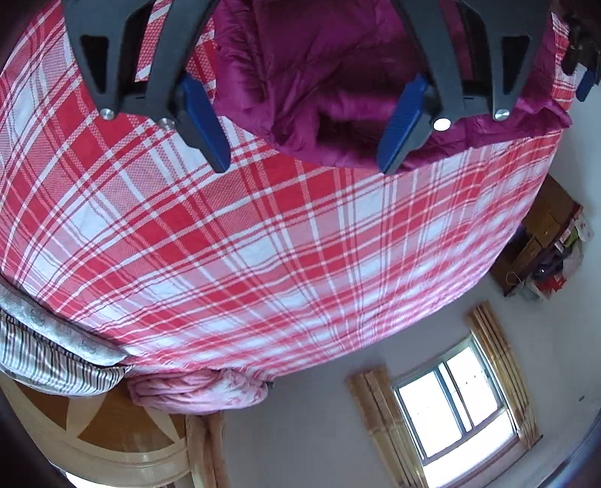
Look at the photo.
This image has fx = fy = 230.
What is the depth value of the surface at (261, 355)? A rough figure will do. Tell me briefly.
0.7 meters.
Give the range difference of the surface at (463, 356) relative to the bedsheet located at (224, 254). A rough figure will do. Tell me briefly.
Around 1.4 meters, I think.
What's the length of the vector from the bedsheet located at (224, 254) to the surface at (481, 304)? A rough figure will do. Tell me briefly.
My estimate is 2.4 meters.
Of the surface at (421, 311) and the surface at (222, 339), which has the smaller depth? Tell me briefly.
The surface at (222, 339), it seems.
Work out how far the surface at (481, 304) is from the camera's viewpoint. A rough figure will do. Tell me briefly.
Looks like 1.7 meters.
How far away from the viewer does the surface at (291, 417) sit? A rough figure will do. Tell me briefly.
Maybe 1.5 meters.
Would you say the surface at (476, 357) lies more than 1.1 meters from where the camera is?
yes
